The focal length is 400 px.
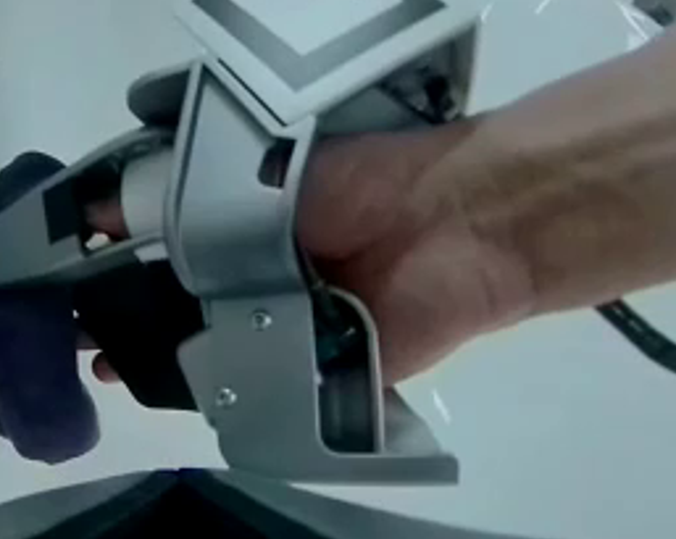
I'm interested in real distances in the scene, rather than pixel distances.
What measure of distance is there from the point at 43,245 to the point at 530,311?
163 millimetres

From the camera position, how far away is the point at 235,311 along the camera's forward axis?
111 mm

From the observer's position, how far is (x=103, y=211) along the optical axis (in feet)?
0.366

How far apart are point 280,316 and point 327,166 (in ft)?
0.151

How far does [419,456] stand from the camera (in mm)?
123

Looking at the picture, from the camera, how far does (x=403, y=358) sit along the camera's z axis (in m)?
0.130

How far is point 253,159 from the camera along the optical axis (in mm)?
102

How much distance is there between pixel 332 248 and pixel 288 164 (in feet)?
0.097

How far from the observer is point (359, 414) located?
122 millimetres

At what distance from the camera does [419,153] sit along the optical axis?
0.124 meters

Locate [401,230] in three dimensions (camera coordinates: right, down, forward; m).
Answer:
(0.019, -0.012, 0.123)

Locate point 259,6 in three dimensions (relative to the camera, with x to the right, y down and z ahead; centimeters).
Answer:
(-1.9, -8.2, 11.1)

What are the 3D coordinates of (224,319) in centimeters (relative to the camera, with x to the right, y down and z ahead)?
(-3.2, 1.5, 11.1)

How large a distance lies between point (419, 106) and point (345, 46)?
0.132 ft

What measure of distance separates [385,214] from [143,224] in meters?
0.074

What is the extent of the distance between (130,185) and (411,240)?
8.9cm

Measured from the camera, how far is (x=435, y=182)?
0.123 metres

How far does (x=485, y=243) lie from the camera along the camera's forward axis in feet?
0.413
